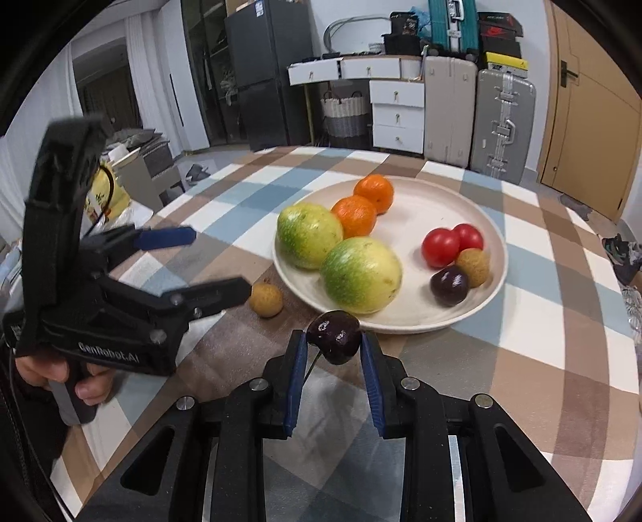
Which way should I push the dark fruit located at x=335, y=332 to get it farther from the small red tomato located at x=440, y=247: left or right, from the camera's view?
left

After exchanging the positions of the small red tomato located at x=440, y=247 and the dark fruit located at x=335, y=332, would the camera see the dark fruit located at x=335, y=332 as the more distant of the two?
yes

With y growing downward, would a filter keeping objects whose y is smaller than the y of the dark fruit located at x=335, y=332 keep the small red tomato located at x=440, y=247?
yes

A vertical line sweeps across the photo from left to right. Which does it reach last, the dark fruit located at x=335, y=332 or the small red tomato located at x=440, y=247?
the small red tomato

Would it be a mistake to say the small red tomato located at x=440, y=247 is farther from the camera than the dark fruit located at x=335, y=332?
no

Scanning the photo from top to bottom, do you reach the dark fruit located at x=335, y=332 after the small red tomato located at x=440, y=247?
yes

